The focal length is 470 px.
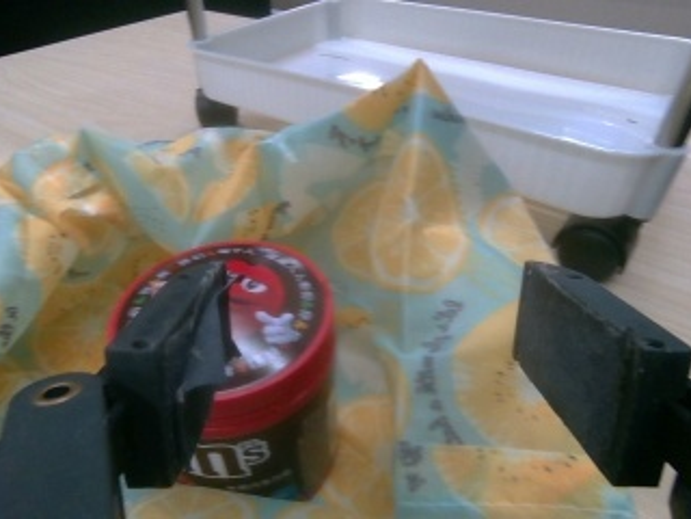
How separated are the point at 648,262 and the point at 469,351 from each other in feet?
0.585

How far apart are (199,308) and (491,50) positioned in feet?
1.376

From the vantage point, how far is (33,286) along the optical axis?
17.1cm

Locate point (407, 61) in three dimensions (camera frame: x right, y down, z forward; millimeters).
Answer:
(56, -182, 433)

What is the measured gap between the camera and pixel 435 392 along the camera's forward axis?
14.4cm

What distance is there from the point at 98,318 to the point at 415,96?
183 mm

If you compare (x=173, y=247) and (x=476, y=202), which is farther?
(x=173, y=247)

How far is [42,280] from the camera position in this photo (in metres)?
0.175

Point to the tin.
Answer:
(234, 368)

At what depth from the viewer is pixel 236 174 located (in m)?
0.218

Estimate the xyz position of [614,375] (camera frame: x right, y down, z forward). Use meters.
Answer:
(0.041, 0.018, 0.072)

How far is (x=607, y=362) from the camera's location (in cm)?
7.4

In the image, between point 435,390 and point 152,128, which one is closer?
point 435,390

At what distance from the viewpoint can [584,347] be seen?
0.079 m

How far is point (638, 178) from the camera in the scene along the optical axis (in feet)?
0.715

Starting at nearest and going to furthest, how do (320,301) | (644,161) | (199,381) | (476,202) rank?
(199,381) → (320,301) → (476,202) → (644,161)

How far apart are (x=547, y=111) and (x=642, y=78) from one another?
8.3 centimetres

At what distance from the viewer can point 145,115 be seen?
0.417m
